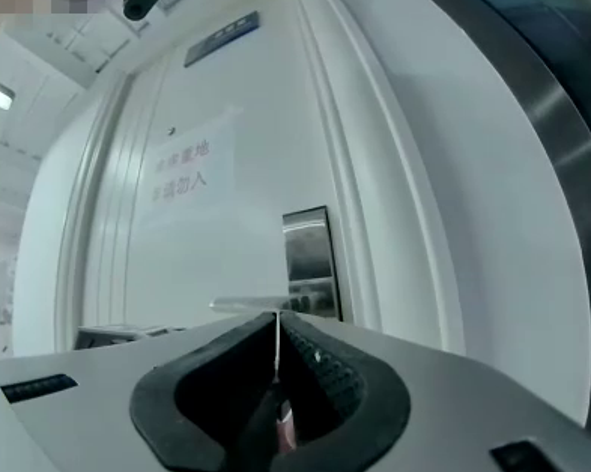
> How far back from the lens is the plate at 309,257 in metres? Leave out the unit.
0.305
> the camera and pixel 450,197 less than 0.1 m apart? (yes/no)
No
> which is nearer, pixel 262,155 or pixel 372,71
pixel 372,71
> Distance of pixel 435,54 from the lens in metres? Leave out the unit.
0.259
